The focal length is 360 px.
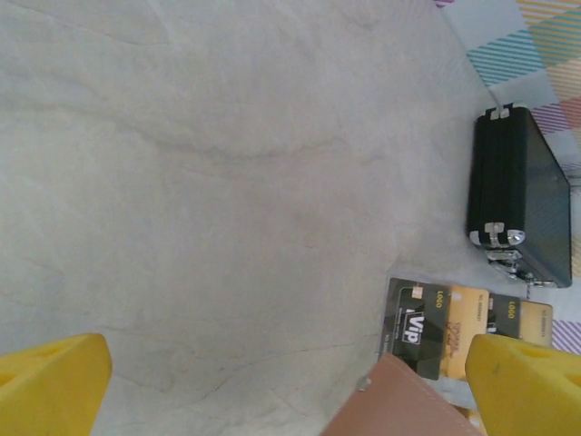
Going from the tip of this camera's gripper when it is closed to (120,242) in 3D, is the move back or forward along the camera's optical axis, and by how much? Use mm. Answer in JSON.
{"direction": "forward", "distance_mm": 96}

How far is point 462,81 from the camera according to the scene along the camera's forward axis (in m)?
0.51

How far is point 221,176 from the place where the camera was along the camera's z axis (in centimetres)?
23.3

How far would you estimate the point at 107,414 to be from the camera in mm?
181

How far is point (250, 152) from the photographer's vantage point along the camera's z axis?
250mm

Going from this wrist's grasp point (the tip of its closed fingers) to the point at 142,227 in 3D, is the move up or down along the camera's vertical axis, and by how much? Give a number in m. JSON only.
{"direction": "up", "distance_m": 0.031}

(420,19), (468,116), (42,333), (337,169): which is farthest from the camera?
(468,116)

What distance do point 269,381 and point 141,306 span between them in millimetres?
111

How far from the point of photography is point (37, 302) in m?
0.16

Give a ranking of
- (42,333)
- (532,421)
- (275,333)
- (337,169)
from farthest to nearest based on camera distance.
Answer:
1. (337,169)
2. (275,333)
3. (42,333)
4. (532,421)

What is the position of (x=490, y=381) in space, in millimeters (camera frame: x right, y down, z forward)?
(48, 38, 83)

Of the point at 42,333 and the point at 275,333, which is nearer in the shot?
the point at 42,333

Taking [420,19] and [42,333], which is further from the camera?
[420,19]

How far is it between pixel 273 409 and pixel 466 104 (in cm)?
48.0

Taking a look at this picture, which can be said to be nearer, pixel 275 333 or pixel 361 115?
pixel 275 333

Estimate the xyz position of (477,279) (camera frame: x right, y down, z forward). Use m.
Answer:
(0.279, 0.087, 0.513)

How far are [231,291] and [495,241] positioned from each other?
14.84 inches

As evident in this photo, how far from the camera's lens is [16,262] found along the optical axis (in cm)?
15.9

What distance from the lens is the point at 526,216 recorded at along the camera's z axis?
1.474 ft

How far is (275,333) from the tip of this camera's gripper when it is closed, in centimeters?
17.1

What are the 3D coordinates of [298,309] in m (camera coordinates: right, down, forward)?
(0.010, 0.069, 0.274)

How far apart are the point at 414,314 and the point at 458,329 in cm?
4.4

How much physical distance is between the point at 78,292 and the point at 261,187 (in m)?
0.13

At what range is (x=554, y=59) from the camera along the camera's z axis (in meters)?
0.50

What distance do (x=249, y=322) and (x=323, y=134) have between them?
163mm

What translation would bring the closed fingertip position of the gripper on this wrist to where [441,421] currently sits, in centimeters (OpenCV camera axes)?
(5.9, 4.3, 4.3)

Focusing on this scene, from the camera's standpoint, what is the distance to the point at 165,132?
0.21 meters
